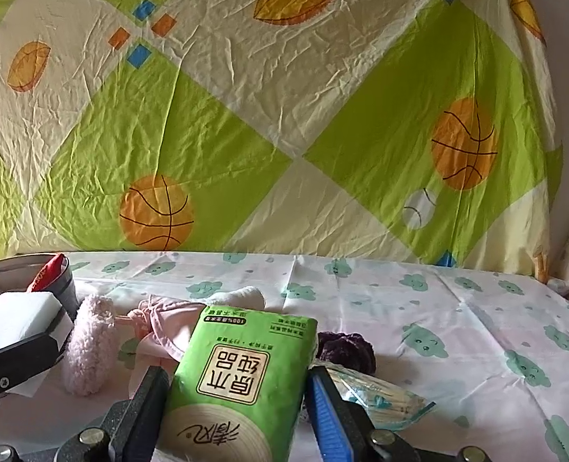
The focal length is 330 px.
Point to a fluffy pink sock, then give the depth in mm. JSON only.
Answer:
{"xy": [88, 348], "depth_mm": 181}

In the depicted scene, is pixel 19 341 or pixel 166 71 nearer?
pixel 19 341

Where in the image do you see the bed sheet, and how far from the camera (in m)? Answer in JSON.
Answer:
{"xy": [495, 348], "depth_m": 0.266}

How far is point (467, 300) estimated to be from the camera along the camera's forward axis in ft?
1.262

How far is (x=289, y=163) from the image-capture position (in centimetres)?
51.5

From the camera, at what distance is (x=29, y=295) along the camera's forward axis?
0.133 metres

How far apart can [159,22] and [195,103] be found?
18.0 centimetres

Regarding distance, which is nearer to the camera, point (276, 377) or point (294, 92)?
point (276, 377)

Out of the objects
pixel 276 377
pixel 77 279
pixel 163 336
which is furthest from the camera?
pixel 77 279

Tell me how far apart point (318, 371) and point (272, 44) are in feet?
1.642

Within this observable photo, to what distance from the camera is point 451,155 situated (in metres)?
0.489

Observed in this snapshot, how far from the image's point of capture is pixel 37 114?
50.0 cm

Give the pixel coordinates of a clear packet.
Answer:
[379, 401]

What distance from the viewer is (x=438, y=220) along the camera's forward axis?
51.5 centimetres

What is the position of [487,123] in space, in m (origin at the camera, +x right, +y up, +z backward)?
(0.358, 0.201, -0.467)

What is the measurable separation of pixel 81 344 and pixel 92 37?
0.584 m

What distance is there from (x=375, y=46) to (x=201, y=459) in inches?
21.96

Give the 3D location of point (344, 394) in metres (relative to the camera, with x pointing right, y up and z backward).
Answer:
(0.036, -0.089, -0.164)

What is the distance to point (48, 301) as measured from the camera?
0.430ft

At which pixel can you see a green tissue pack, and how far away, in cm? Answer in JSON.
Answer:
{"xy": [242, 395], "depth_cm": 9.5}

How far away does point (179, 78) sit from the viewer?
0.480 metres
